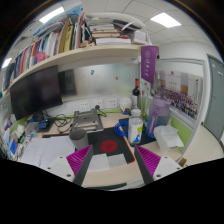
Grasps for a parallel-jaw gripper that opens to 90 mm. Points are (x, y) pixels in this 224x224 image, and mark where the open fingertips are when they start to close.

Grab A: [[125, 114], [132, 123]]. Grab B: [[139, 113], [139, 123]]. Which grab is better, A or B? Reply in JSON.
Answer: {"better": "B", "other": "slips"}

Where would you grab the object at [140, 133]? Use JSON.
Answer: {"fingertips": [[128, 113], [145, 117]]}

